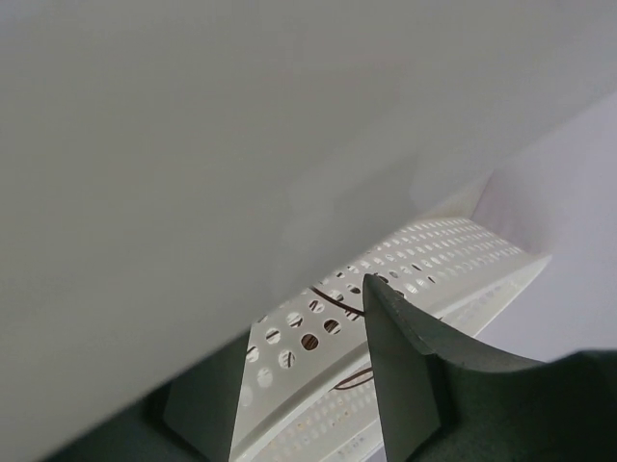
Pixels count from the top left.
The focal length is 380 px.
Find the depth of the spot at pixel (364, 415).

Approximately 0.399 m

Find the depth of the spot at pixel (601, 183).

Approximately 0.281 m

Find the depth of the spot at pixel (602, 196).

Approximately 0.285 m

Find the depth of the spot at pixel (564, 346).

Approximately 0.399 m

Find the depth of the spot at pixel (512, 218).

Approximately 0.369 m

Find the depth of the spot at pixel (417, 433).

Approximately 0.076 m

